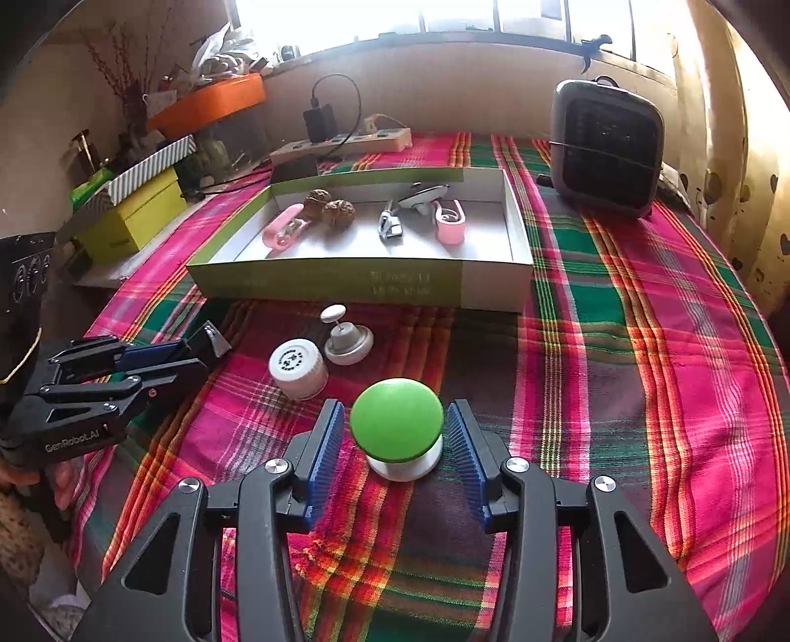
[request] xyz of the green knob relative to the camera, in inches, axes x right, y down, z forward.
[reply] 0.0, 1.2, 4.0
